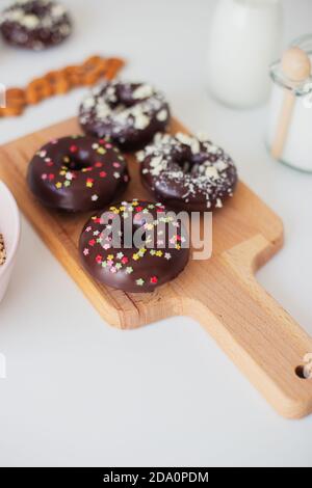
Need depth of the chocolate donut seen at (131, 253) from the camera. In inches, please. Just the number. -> 28.6
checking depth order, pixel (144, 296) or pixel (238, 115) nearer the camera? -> pixel (144, 296)
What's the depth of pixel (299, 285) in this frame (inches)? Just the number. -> 30.6
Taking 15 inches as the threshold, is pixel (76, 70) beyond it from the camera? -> yes
